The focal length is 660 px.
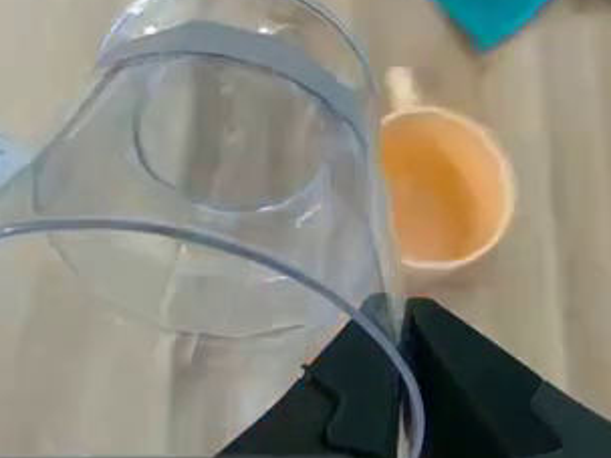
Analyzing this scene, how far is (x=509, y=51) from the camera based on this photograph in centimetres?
45.1

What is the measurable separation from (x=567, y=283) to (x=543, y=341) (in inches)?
1.65

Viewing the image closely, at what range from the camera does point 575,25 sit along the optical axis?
1.510 ft

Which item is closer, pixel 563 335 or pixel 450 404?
pixel 450 404

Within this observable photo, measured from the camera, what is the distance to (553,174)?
42.9 cm

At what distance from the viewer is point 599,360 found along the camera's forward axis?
0.399m

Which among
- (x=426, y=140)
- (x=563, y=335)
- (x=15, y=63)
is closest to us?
(x=15, y=63)

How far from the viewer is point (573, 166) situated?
0.431 meters

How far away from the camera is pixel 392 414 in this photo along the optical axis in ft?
0.222

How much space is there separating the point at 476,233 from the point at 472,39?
6.70 inches

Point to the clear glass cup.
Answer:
[178,247]

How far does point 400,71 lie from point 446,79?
99mm

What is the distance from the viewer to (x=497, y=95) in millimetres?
441

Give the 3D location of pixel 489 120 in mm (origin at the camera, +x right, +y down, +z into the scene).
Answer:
(125, -74, 436)

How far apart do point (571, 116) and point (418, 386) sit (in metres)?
0.402

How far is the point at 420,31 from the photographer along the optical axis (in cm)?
45.0

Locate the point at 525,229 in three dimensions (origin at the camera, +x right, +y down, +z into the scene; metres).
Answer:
(0.143, 0.000, 0.418)
